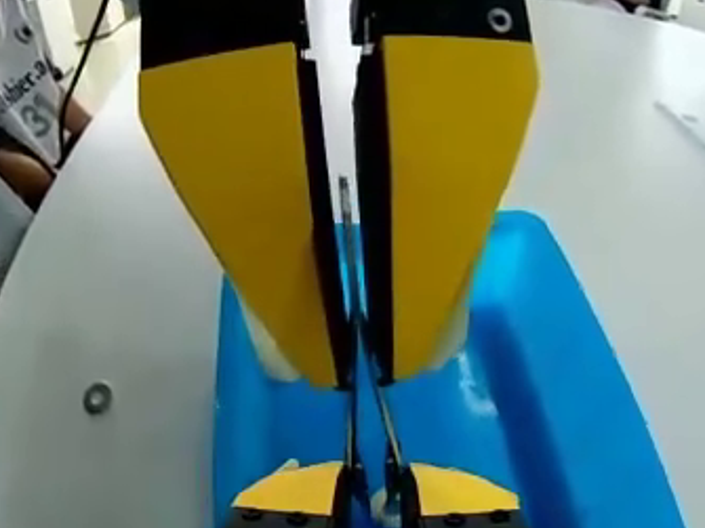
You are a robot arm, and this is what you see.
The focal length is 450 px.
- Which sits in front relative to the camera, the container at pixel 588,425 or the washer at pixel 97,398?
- The container, it seems.
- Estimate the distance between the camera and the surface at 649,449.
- The surface at 649,449 sits about 9.6 centimeters away.
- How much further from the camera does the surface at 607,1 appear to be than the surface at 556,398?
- It's 146.3 centimeters deeper.
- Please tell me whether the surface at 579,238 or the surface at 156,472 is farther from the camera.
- The surface at 579,238 is farther.
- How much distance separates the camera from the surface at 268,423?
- Looks like 15.7 centimeters.
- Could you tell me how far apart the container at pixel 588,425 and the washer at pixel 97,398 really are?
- Roughly 19.8 centimeters.
